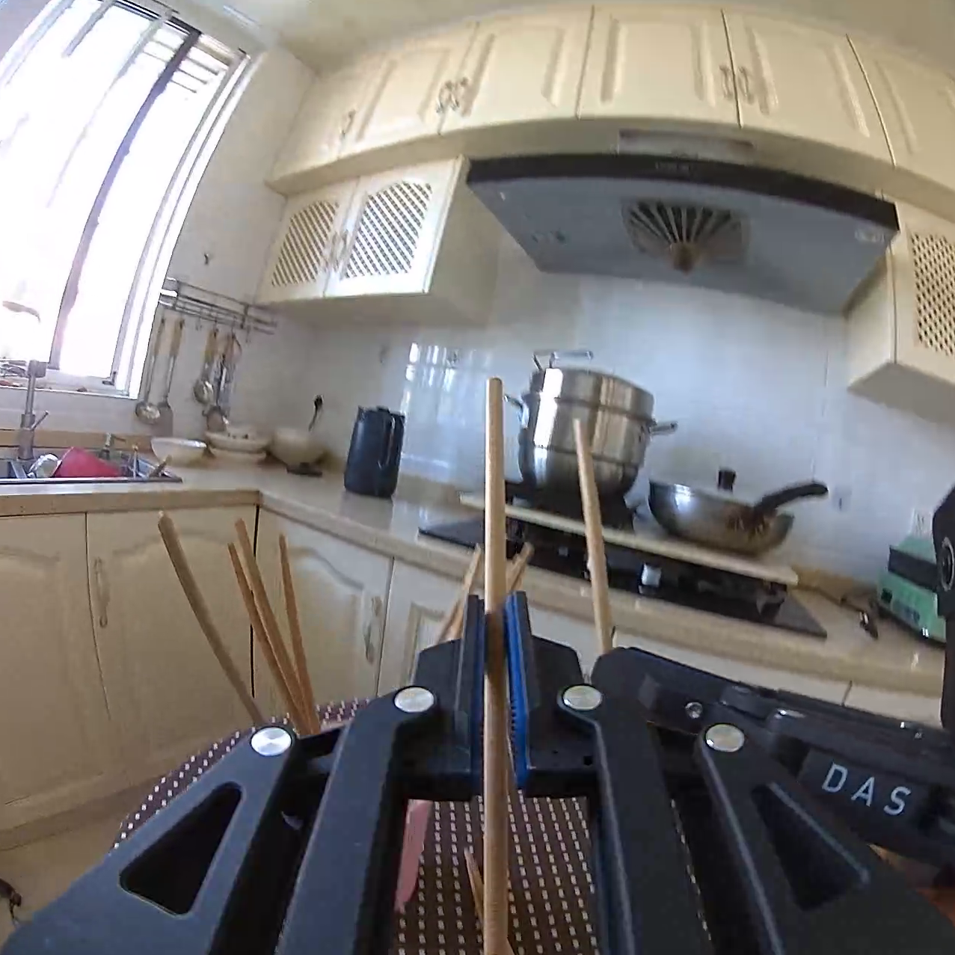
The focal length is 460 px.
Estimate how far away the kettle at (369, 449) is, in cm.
119.4
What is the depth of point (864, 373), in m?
0.766
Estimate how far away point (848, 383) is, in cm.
88.0
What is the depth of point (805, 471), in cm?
97.7
